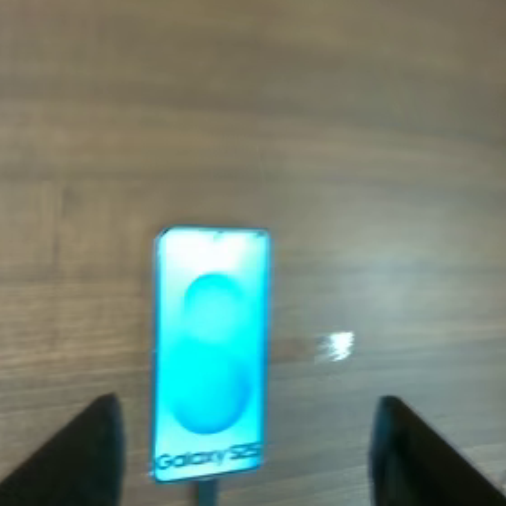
(1) distance camera the phone
Answer in inches. No need to be exact. Answer in JSON.
Solution: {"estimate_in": 14}
(2) What's the end-to-end length of the phone, in inches? No need to be exact. Answer in JSON.
Solution: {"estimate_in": 6}
